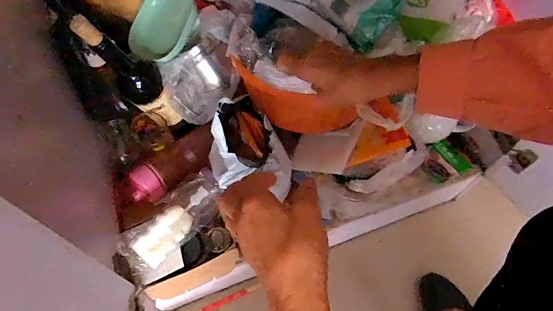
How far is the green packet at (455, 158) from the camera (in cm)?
70.7
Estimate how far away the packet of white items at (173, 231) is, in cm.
53.4
